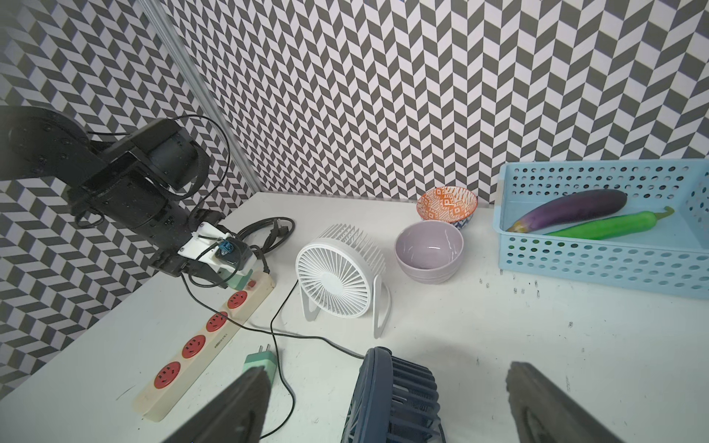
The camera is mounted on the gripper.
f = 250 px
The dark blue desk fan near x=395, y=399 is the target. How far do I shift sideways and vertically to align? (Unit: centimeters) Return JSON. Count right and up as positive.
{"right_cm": 2, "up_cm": -11}
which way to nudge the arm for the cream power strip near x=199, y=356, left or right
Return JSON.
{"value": "left"}
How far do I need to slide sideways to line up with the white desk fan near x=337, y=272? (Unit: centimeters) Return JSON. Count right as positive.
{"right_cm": -5}
